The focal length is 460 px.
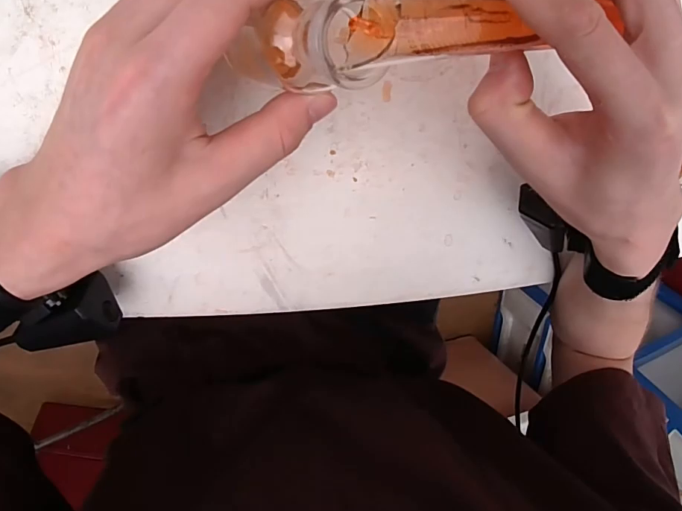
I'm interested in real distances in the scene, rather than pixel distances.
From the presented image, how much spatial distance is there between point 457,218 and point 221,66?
0.17 metres

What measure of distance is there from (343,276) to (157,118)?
17.4 cm

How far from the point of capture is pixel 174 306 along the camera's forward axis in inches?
10.59

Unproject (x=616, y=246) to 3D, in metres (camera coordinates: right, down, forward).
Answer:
(0.133, -0.001, 0.193)

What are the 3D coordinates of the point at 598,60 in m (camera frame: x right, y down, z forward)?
(0.081, -0.057, 0.115)

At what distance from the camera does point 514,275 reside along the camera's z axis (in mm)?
327

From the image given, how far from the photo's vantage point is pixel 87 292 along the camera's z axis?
0.21 m

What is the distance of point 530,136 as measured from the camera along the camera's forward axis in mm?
160

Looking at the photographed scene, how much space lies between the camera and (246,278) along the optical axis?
0.27 meters

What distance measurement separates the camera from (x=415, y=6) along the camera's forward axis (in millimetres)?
138

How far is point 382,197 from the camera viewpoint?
273mm

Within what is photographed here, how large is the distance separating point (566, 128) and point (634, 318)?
200 millimetres

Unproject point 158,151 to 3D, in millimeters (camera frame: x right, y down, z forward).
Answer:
(-64, -36, 149)

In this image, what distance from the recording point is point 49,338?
21.7 centimetres

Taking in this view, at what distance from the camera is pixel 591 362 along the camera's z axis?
1.135ft
